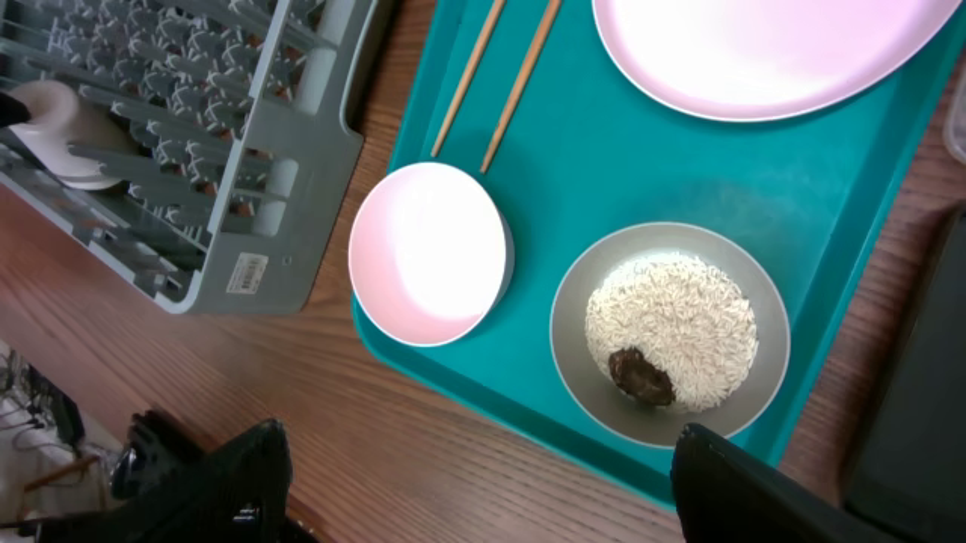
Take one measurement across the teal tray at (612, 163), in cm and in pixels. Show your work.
Actual span: about 26.5 cm
Opposite edges: (467, 95), (858, 278)
Apparent span = sqrt((858 - 467)^2 + (278 - 95)^2) = 432 px
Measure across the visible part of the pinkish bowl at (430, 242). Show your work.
Actual span: about 11.4 cm
Opposite edges: (368, 196), (486, 313)
Apparent span = sqrt((486 - 368)^2 + (313 - 196)^2) = 166 px
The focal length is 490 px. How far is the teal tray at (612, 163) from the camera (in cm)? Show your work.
Distance = focal length * actual span / apparent span = 490 * 26.5 / 432 = 30.1 cm
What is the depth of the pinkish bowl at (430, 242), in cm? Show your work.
Distance = focal length * actual span / apparent span = 490 * 11.4 / 166 = 33.7 cm
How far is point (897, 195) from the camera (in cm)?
25.3
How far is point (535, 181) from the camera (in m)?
0.336
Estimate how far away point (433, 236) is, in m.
0.358
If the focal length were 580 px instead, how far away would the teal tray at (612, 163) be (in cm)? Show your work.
Distance = focal length * actual span / apparent span = 580 * 26.5 / 432 = 35.6 cm
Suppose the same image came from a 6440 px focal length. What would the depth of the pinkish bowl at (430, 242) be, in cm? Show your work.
Distance = focal length * actual span / apparent span = 6440 * 11.4 / 166 = 442.3 cm
